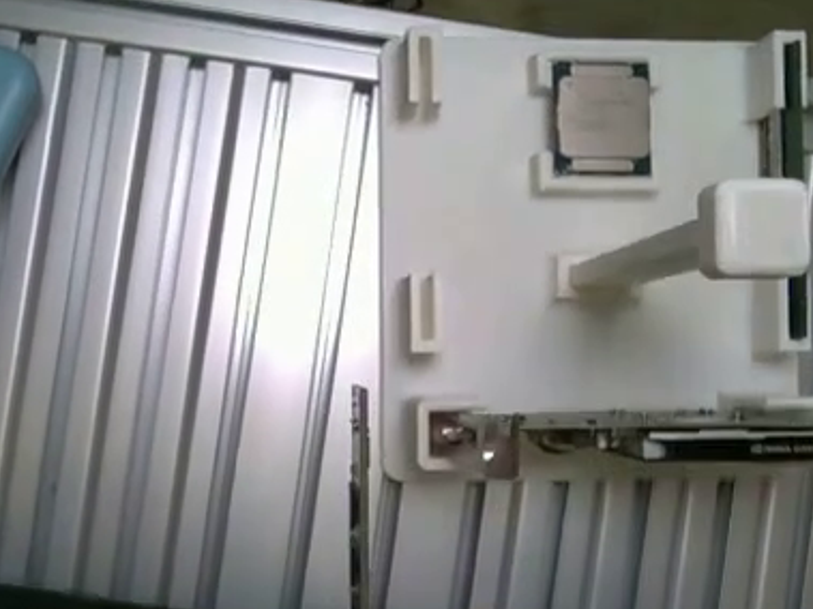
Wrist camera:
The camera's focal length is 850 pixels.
### Which way should the gripper drift, left or right, to steer clear of the square silver processor chip seen at (601, 99)?
left

### For an observer way out past the square silver processor chip seen at (601, 99) and the white holder block seen at (749, 228), facing the camera, which would be the foreground object, the square silver processor chip seen at (601, 99) or the white holder block seen at (749, 228)?
the square silver processor chip

### Which of the square silver processor chip seen at (601, 99) or the white holder block seen at (749, 228) sits with a smaller gap to the image's upper border?
the square silver processor chip

